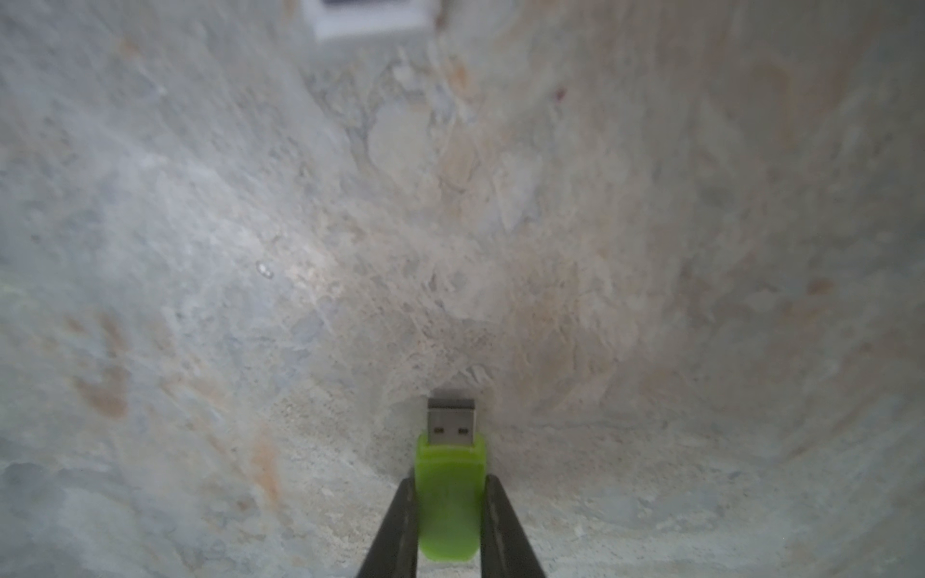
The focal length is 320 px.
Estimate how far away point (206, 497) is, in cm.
10.0
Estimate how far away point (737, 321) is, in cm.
8.0
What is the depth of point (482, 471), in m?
0.08
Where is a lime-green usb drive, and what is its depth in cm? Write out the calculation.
Pixel: (451, 454)
Edge pixels: (415, 480), (484, 480)
Apparent size = 484 − 415 = 69 px
Physical size ≈ 1.8 cm
Distance = focal length × physical size ÷ apparent size = 320 × 1.8 ÷ 69 = 8.3 cm
